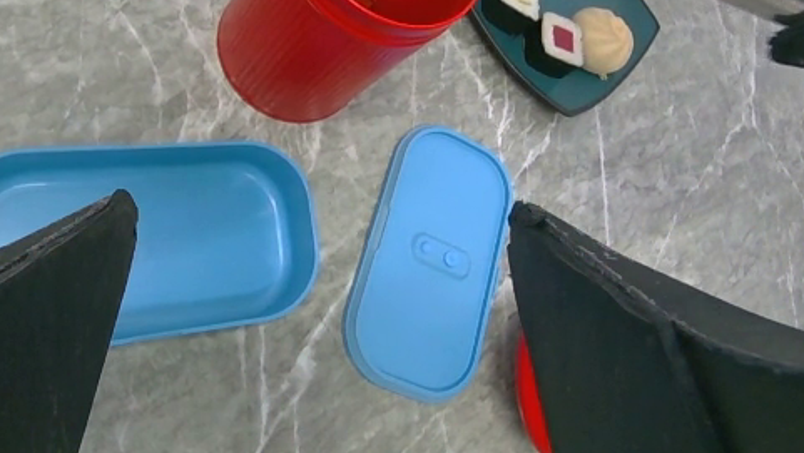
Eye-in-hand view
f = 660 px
[request] How far forward, along the gripper's axis, is the red cup seen at <301, 49> from the tips of the jaws (centimetres)?
[reply] 17.8 centimetres
[request] The red cup seen at <301, 49> is on the left or the right of the end effector?
[reply] Left
